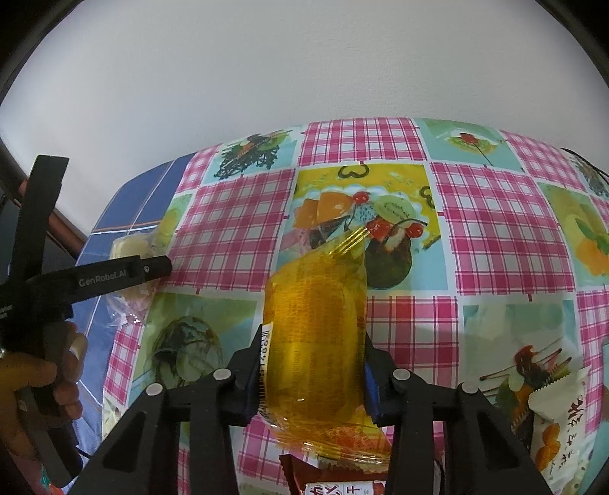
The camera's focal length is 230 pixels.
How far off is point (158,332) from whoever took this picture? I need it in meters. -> Approximately 0.161 meters
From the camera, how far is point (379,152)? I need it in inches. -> Approximately 7.4 inches
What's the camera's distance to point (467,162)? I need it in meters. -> Approximately 0.162 meters
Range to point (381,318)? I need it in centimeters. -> Approximately 12.7 centimeters
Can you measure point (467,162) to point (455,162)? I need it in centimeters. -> Approximately 1.4 centimeters
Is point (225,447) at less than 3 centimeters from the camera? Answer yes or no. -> No
